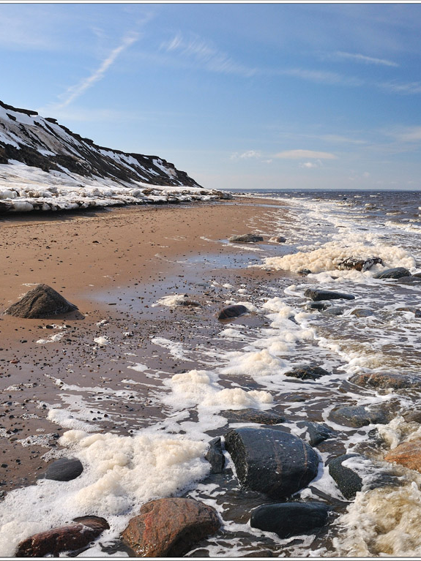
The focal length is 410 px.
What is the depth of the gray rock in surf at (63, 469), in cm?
300.0
